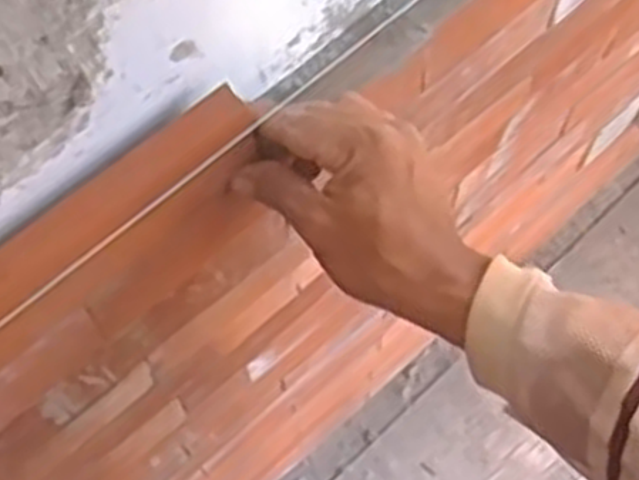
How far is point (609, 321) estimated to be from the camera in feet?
1.541

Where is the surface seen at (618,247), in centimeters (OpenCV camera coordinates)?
(43.2, 1.0, 151.8)

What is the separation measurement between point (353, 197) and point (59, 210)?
5.32 inches

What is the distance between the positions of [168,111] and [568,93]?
52.1 cm

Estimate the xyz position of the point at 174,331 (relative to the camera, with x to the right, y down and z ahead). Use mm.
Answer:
(-86, 54, 632)

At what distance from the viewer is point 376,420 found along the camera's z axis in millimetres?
1430

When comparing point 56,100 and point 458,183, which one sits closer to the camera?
point 56,100

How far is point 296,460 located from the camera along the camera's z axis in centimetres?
141.2

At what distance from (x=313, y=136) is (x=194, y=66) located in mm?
64

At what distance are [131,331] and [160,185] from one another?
116 mm

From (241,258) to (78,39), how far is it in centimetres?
23.4

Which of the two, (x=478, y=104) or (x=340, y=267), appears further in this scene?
(x=478, y=104)

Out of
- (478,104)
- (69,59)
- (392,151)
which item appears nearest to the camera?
(69,59)

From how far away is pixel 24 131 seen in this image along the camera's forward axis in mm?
437

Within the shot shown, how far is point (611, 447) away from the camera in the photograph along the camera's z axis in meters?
0.468

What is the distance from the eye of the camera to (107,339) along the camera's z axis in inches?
22.52

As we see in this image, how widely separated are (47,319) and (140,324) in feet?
0.278

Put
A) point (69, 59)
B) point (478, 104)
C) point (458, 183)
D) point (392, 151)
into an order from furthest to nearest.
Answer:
1. point (458, 183)
2. point (478, 104)
3. point (392, 151)
4. point (69, 59)

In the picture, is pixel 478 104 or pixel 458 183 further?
pixel 458 183

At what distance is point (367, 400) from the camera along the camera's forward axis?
1.436 m

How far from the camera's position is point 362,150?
49.2cm

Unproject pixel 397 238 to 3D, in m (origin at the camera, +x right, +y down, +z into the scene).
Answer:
(0.037, -0.001, 0.493)

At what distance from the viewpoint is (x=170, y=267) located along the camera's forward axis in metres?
0.564
